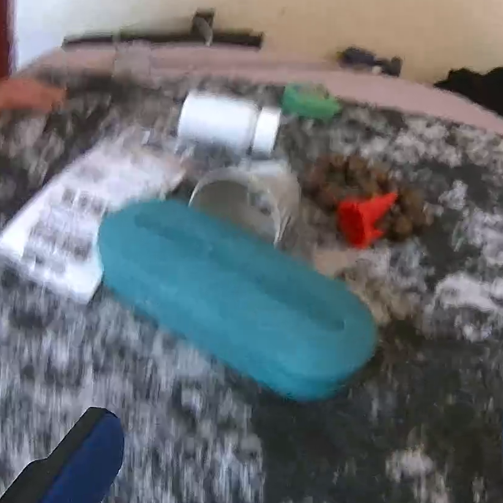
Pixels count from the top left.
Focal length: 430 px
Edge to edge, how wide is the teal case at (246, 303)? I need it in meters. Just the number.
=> 0.062
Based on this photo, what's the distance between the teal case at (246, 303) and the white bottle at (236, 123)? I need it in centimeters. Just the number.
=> 18.7
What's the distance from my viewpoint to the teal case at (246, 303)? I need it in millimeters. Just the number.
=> 198
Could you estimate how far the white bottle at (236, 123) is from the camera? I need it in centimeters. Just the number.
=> 32.7
